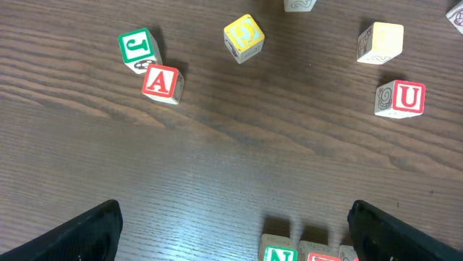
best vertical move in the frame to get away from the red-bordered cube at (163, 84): down
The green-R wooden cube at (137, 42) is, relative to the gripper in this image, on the left.
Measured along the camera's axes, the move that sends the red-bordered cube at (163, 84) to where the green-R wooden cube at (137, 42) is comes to 2.6 cm to the left, 4.2 cm up and 0.4 cm forward.
